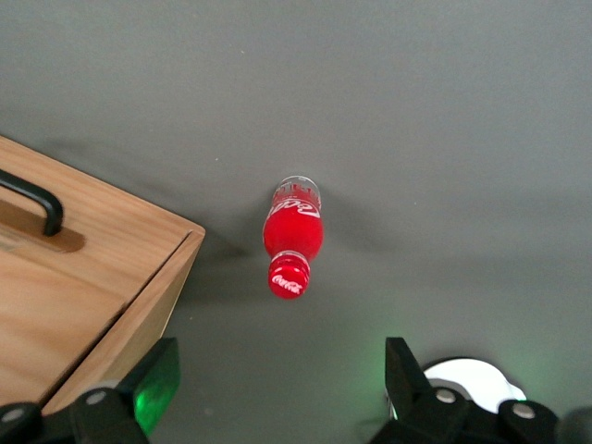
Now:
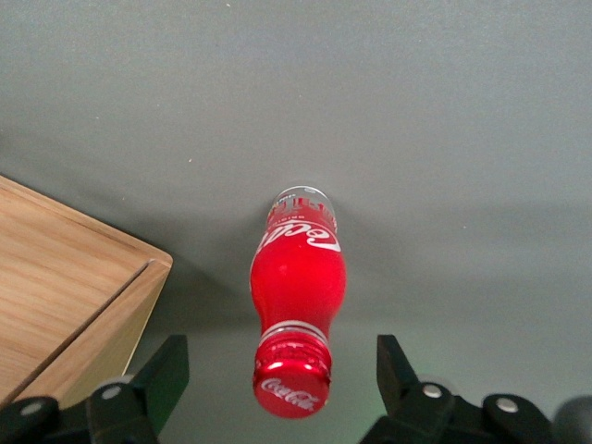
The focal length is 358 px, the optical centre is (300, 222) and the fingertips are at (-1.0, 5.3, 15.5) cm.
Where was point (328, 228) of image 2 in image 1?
[313, 204]
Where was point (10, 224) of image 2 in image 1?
[101, 206]
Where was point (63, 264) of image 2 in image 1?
[138, 231]
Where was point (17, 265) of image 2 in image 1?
[114, 231]
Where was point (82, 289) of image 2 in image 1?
[153, 246]
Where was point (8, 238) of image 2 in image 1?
[104, 215]
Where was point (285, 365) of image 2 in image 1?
[284, 268]
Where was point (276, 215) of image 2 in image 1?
[278, 196]
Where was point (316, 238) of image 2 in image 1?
[303, 209]
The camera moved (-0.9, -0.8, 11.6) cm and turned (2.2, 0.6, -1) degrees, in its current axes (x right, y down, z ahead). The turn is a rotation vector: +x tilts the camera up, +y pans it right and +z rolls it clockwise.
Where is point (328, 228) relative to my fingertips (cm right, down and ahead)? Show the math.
In image 1: (313, 204)
Lens distortion: small
Corrected for the turn = (313, 204) rotated by (-2.2, -0.6, 1) degrees = (309, 218)
Parallax in x = 309 − 328 = -19 px
Pixels from centre = 309 − 300 = 9 px
Depth = (focal length × move right − pixels from centre × move ahead) ÷ parallax = (358 × (-0.9) − 9 × 11.6) ÷ (-19) = (-322.2 − 104.4) ÷ (-19) = -426.6 ÷ (-19) = 22.5 cm
Right of the camera = (x − centre x) × depth ÷ focal length = (328 − 300) × 22.5 ÷ 358 = 1.8 cm
Down from the camera = (y − centre y) × depth ÷ focal length = (228 − 222) × 22.5 ÷ 358 = 0.4 cm
From the fingertips = (right, down, depth) − fingertips = (1.8, 0.4, 22.5) − (-1.0, 5.3, 15.5) = (2.8, -4.9, 7.0) cm
Between the fingers? no
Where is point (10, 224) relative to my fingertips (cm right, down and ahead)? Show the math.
In image 1: (101, 206)
Lens distortion: small
Corrected for the turn = (101, 206) rotated by (-2.2, -0.6, 1) degrees = (96, 216)
Parallax in x = 96 − 10 = 86 px
Pixels from centre = 96 − 300 = -204 px
Depth = (focal length × move right − pixels from centre × move ahead) ÷ parallax = (358 × (-0.9) − (-204) × 11.6) ÷ 86 = (-322.2 − (-2366.4)) ÷ 86 = 2044.2 ÷ 86 = 23.8 cm
Right of the camera ≈ -19.5 cm
Down from the camera ≈ 0.1 cm
From the fingertips = (right, down, depth) − fingertips = (-19.5, 0.1, 23.8) − (-1.0, 5.3, 15.5) = (-18.5, -5.2, 8.3) cm
Between the fingers? no
